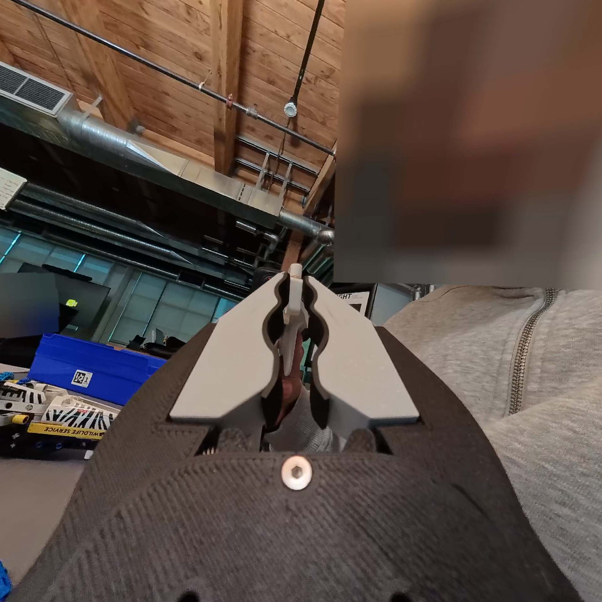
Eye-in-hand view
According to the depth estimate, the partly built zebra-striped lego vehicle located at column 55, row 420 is 0.8 ft from the camera.
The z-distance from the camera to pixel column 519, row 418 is 0.5 ft.
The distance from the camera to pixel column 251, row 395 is 0.2 ft.
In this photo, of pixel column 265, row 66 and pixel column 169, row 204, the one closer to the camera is pixel column 265, row 66.
